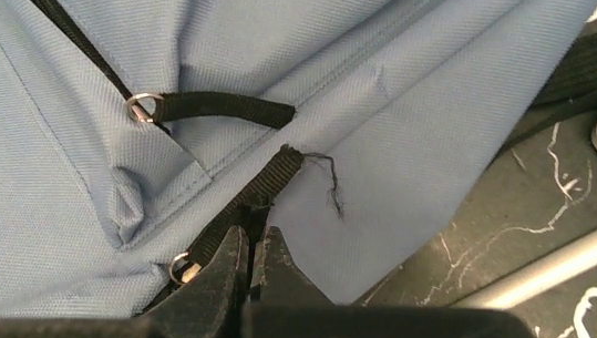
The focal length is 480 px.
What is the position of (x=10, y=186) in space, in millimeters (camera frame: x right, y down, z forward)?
(-119, 7, 193)

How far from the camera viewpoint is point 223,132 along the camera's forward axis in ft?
0.561

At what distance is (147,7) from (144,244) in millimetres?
83

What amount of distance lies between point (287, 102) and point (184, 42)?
0.130 ft

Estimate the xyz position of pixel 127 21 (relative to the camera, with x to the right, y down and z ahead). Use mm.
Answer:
(-56, -48, 157)

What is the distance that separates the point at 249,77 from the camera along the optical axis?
6.29 inches

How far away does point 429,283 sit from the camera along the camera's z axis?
23.5 cm

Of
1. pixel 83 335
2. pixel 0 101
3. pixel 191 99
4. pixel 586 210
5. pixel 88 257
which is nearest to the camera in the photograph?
pixel 83 335

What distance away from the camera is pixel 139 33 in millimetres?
156

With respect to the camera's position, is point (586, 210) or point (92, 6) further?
point (586, 210)

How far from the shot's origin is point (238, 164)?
6.64 inches

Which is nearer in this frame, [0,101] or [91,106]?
[91,106]

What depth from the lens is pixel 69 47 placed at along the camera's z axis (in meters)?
0.172

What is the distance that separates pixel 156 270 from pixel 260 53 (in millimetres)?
85

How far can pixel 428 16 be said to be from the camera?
0.161m

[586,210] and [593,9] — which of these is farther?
[586,210]

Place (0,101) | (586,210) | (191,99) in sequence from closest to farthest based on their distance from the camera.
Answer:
1. (191,99)
2. (0,101)
3. (586,210)

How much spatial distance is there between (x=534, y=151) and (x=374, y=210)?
0.359 ft

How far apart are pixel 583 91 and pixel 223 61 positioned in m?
0.178

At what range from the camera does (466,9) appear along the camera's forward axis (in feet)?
0.517

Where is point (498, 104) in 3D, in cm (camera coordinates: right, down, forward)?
(6.8, -2.2, 16.7)

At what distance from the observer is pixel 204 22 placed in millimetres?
155

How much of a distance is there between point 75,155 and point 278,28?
0.319ft
